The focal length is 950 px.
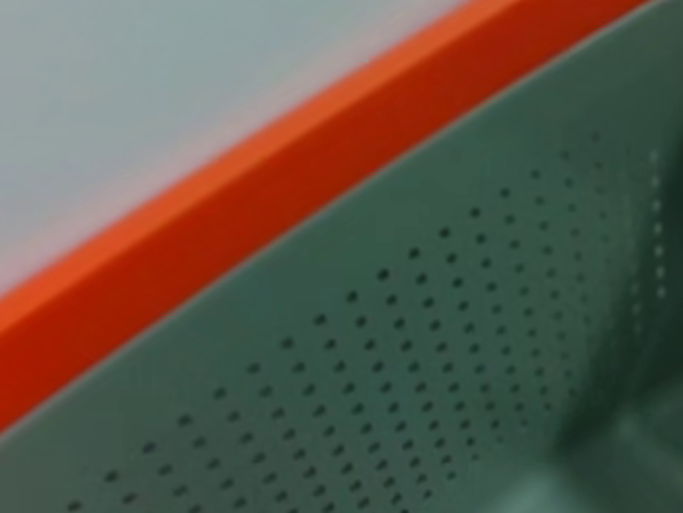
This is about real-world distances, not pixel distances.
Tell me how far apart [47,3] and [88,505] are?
0.111 metres

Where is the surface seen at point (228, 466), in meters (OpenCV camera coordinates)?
(-0.028, 0.053, 0.240)

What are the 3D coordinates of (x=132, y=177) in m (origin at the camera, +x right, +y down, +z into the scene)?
(-0.044, -0.017, 0.201)

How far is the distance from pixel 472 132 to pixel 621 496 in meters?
0.158

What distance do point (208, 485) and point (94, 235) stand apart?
76 millimetres

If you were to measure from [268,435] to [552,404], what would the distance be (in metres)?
0.116

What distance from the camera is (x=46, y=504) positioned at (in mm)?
210

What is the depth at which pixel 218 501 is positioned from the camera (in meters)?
0.244

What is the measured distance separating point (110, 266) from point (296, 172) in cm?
4.4

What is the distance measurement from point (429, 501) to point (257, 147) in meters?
0.153

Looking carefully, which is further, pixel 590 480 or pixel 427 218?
pixel 590 480

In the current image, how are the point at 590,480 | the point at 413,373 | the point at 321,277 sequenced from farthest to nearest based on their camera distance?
the point at 590,480
the point at 413,373
the point at 321,277

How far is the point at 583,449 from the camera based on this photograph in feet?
1.108

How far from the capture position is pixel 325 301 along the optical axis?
230mm

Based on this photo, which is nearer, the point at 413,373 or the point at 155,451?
the point at 155,451

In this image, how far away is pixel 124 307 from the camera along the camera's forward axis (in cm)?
19.7

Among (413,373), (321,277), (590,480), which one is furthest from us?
(590,480)

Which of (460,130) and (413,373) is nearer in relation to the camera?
(460,130)

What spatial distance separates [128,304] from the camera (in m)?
0.198

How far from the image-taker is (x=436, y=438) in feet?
0.952

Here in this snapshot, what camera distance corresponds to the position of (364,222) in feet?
0.735

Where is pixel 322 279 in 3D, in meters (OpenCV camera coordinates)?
(-0.004, 0.005, 0.225)

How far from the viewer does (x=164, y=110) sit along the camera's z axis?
0.199 meters
